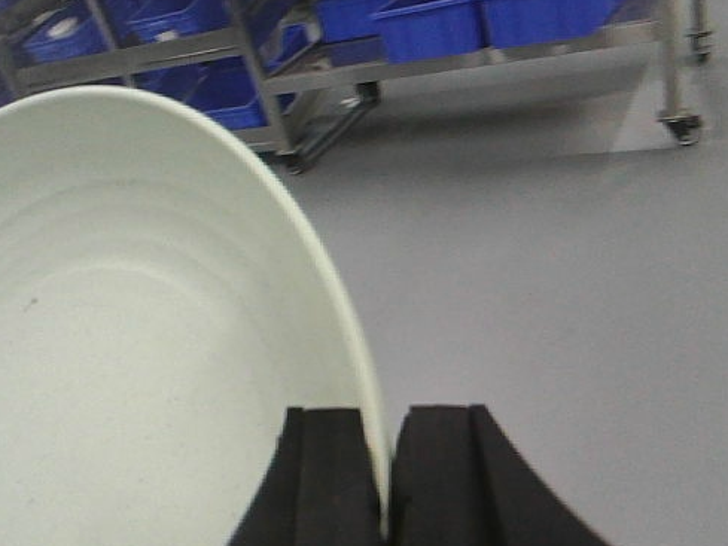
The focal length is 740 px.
the green plate at (x=104, y=372) depth from viewpoint:
21cm
distance between pixel (x=581, y=119) and pixel (x=681, y=397):
140cm
closer one (pixel (x=581, y=119), pixel (x=55, y=64)):
pixel (x=581, y=119)
closest between pixel (x=681, y=397) and pixel (x=407, y=203):
pixel (x=681, y=397)
which nearer pixel (x=640, y=539) vs pixel (x=158, y=339):
pixel (x=158, y=339)
pixel (x=520, y=283) z-depth:
184cm
range pixel (x=520, y=283) to the green plate at (x=104, y=372):
170cm
